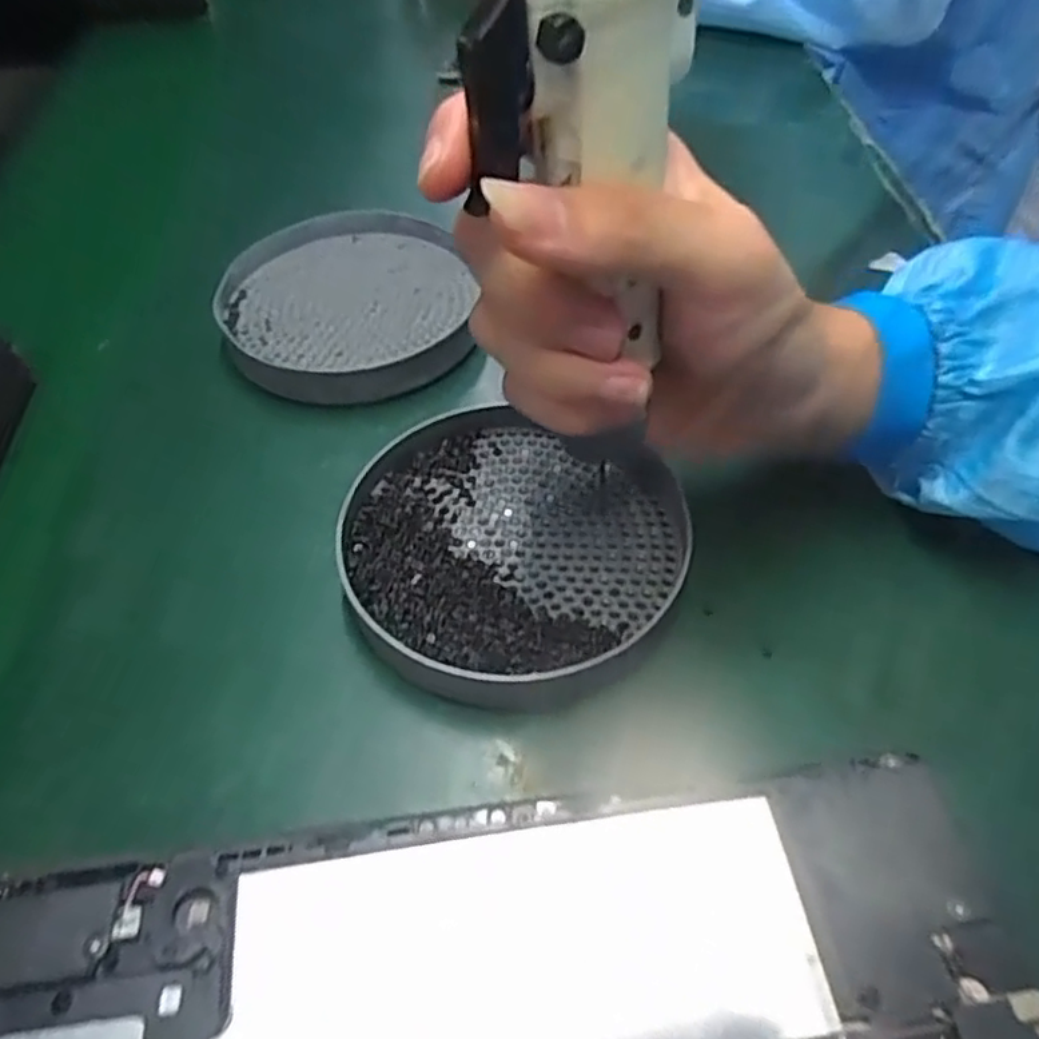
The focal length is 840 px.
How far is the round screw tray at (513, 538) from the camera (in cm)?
28.9
